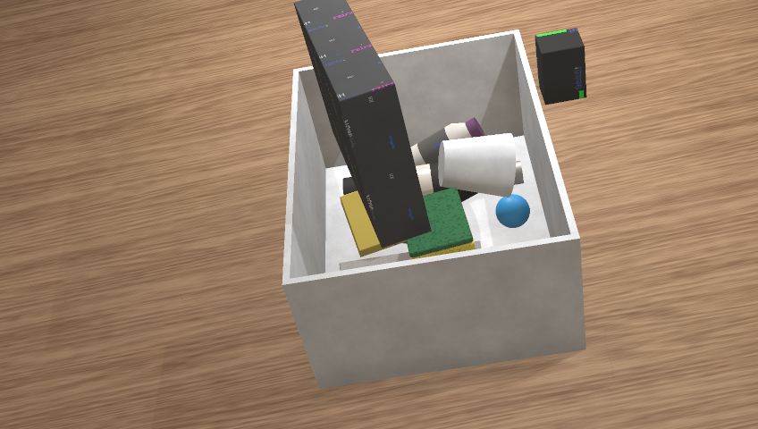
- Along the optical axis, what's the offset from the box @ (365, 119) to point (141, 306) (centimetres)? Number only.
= 28.0
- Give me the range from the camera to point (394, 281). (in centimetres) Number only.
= 96.0
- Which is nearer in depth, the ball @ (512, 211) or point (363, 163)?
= point (363, 163)
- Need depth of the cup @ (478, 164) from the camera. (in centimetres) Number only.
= 107.8
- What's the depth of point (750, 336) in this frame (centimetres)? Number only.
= 101.5
